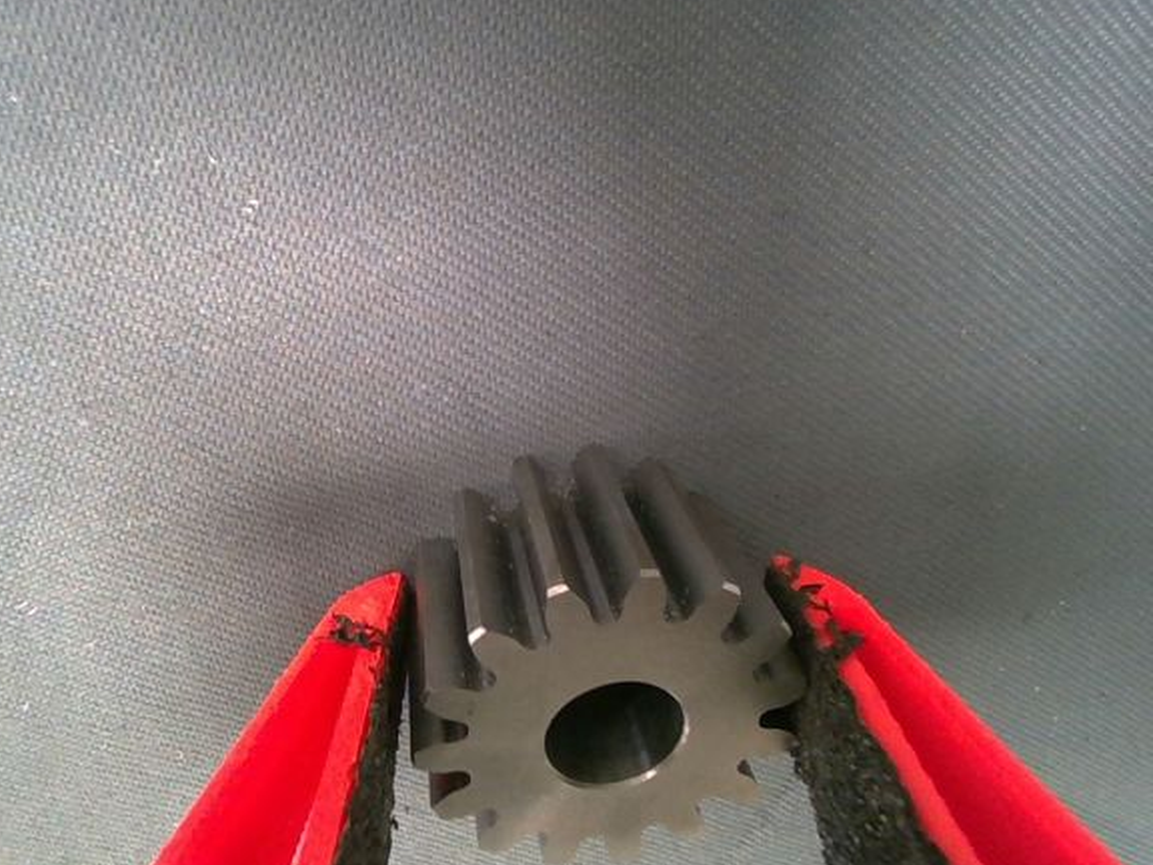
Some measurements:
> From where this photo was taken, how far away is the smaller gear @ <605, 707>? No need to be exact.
Somewhere near 9 centimeters.
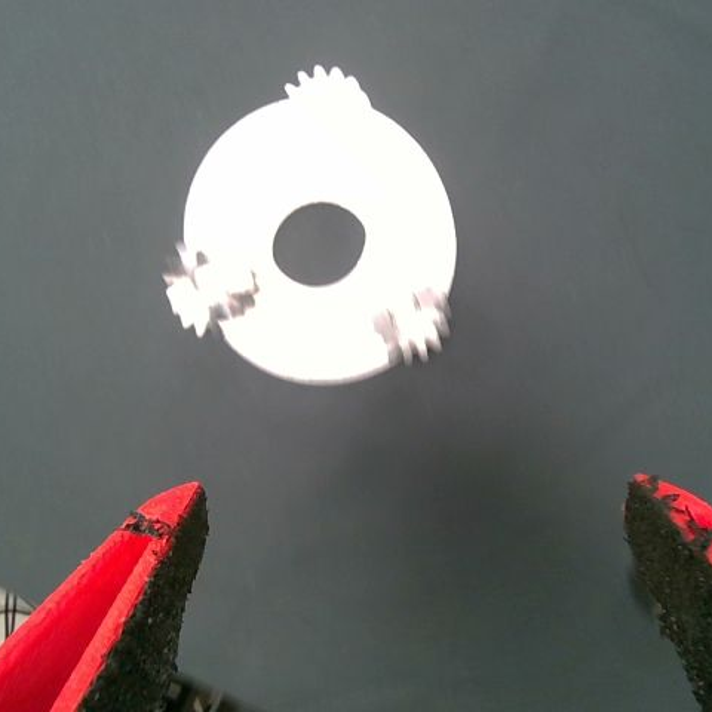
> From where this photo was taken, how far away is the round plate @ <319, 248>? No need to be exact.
Somewhere near 31 centimeters.
